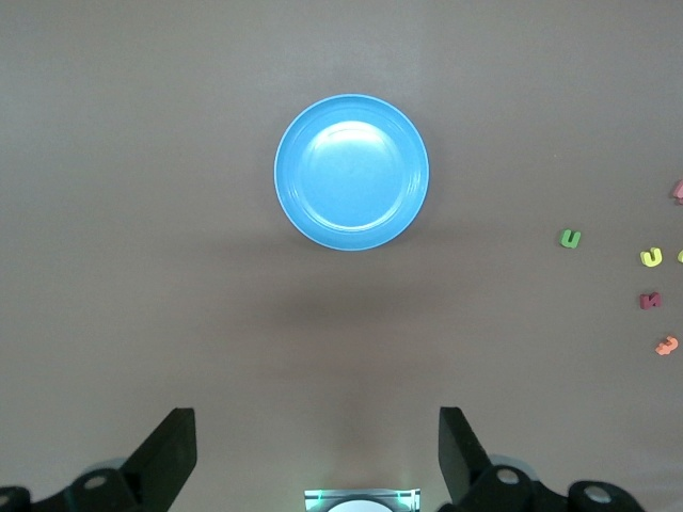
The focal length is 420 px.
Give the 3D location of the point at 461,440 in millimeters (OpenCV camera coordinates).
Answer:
(35, 54, 124)

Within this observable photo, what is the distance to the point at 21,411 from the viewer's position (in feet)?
2.107

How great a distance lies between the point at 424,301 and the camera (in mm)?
594

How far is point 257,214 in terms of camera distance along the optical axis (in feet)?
1.843

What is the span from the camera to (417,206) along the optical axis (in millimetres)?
536

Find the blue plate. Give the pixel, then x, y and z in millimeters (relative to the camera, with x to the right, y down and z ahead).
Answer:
(350,172), at (8, -116, 541)

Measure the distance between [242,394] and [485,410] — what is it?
14.82 inches

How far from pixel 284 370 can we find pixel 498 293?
13.18 inches

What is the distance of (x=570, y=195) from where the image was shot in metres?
0.556

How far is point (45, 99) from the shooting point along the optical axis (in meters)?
0.522

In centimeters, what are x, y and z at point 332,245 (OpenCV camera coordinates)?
(-1.6, -2.0, 55.1)

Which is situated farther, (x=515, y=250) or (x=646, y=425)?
(x=646, y=425)

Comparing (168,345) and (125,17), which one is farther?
(168,345)

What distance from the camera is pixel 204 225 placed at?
22.25 inches

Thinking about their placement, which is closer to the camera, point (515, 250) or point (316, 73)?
point (316, 73)

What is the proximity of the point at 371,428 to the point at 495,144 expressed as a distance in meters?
0.458

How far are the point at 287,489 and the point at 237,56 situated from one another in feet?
2.163

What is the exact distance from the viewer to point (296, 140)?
0.524 m
